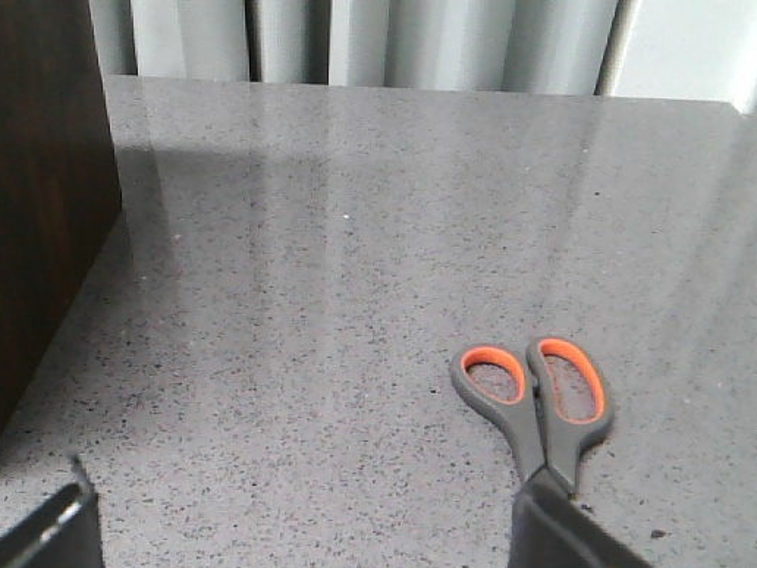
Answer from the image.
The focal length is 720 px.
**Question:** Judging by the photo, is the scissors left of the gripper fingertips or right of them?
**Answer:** right

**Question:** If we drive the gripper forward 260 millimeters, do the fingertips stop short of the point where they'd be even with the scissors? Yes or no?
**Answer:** no

